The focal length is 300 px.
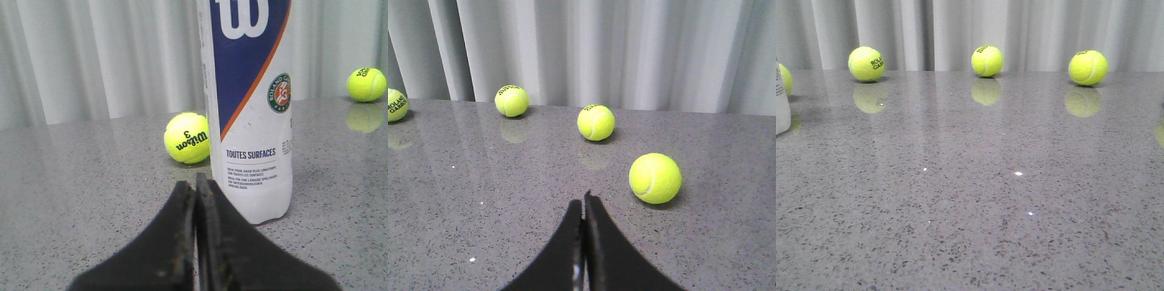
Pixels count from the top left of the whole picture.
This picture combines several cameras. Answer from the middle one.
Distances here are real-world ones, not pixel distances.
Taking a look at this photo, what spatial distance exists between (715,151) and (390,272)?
1.591 feet

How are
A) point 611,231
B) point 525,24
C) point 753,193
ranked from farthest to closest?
point 525,24 > point 753,193 > point 611,231

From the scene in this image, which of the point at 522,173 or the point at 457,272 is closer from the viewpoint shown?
the point at 457,272

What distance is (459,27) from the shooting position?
66.6 cm

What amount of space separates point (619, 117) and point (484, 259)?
41.1cm

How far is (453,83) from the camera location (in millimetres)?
706

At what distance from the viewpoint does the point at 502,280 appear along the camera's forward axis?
0.299 metres

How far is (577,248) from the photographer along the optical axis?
8.0 cm

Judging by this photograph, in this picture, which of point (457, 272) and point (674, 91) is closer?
point (457, 272)

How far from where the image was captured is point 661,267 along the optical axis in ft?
1.013

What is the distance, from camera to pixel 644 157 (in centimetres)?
38.9

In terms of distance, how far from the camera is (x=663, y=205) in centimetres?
39.2

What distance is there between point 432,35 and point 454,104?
0.161m

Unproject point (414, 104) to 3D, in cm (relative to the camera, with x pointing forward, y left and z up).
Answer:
(72.4, 41.1, 8.4)

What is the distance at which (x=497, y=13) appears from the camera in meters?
0.643

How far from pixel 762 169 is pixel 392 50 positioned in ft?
2.673

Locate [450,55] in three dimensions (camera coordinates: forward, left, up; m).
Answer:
(0.678, 0.302, 0.190)
